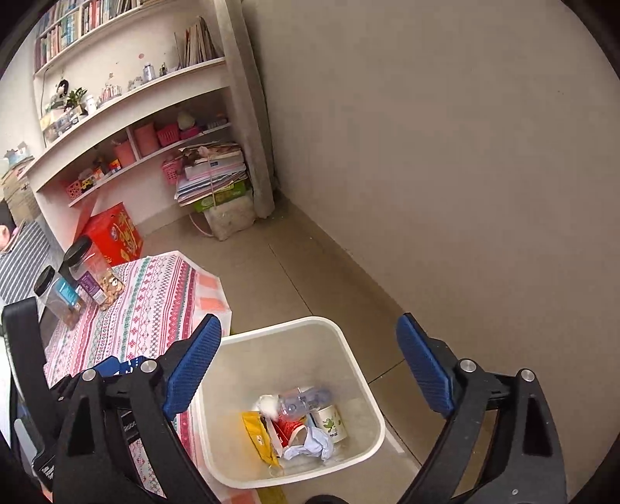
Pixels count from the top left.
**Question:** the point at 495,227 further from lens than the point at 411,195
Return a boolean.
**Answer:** False

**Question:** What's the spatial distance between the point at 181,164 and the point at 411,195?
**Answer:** 40.6 inches.

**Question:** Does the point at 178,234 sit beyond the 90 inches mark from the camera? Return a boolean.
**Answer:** False

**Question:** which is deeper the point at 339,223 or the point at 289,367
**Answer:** The point at 339,223.

